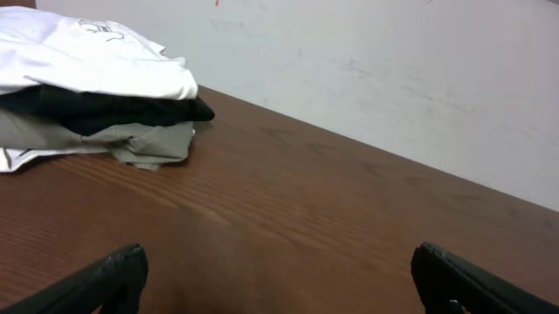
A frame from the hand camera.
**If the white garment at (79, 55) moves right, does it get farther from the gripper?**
no

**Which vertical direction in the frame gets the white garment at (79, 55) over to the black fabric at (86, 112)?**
down

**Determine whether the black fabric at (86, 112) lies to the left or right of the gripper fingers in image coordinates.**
left

